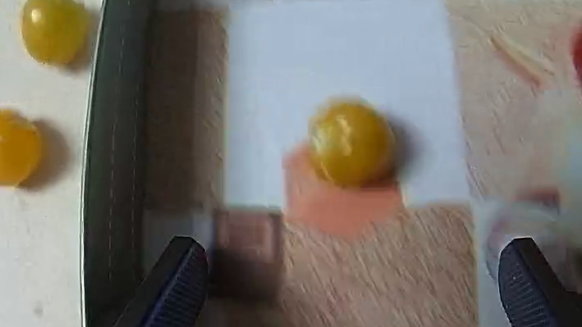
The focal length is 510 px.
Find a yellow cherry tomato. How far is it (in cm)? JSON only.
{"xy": [351, 143], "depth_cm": 12.0}
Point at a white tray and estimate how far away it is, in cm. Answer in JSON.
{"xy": [113, 11], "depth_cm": 11.6}
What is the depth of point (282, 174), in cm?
13.5
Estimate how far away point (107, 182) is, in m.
0.11
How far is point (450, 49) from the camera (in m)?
0.15
